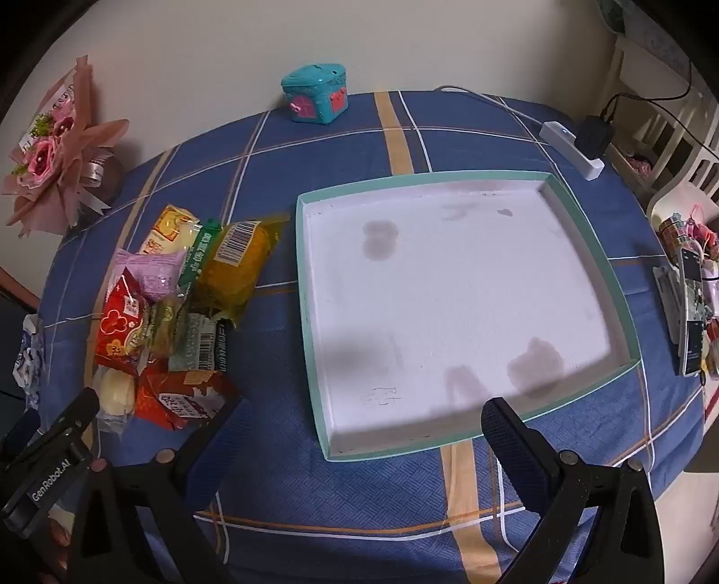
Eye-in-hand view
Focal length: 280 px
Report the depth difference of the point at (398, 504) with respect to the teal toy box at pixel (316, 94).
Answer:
-119 mm
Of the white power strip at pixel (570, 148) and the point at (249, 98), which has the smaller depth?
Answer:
the white power strip at pixel (570, 148)
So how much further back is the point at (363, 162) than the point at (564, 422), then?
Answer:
117 mm
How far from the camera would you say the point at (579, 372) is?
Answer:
189 mm
